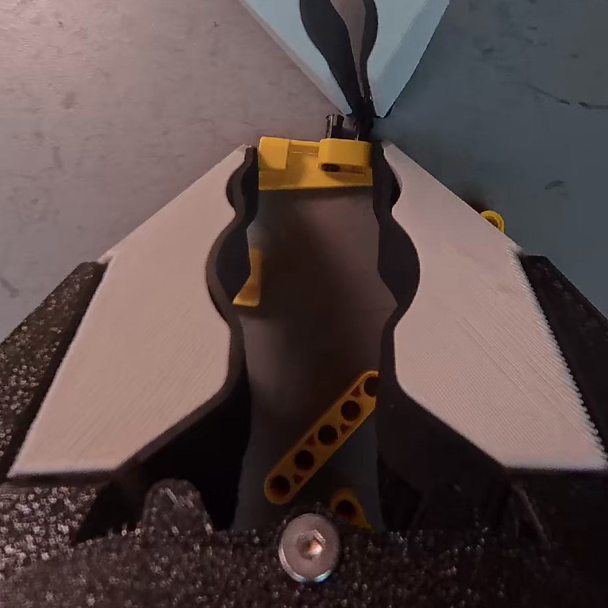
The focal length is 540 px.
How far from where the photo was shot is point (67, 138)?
0.504 ft

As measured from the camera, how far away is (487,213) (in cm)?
14.0

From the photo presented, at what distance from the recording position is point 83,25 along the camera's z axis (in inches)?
6.11

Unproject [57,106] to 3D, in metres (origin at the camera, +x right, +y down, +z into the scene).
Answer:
(-0.073, -0.061, 0.154)

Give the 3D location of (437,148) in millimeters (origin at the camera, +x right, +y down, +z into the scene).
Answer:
(39, -48, 149)

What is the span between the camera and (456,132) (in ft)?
0.488

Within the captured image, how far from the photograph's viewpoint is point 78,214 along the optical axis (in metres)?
0.153

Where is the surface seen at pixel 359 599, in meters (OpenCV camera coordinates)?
(0.005, 0.025, 0.055)

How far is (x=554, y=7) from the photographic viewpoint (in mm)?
148

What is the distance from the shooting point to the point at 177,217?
10.5 cm

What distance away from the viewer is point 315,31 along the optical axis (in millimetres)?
115

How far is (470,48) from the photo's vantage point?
14.9cm
